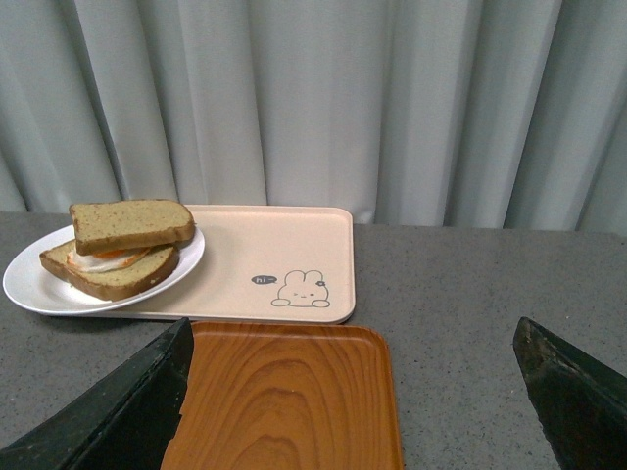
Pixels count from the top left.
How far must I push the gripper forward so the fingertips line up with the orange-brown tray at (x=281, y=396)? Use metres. 0.159 m.
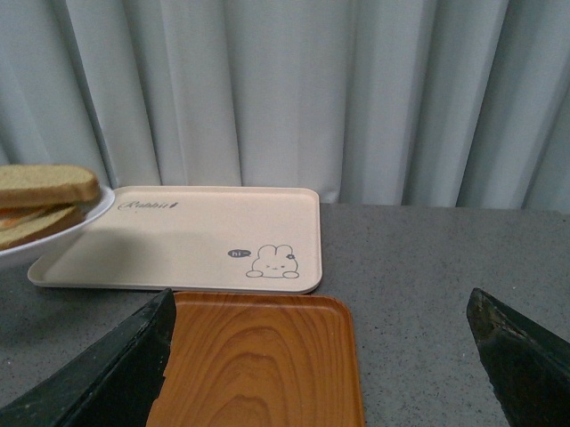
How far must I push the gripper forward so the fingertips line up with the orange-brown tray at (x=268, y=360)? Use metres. 0.157 m.
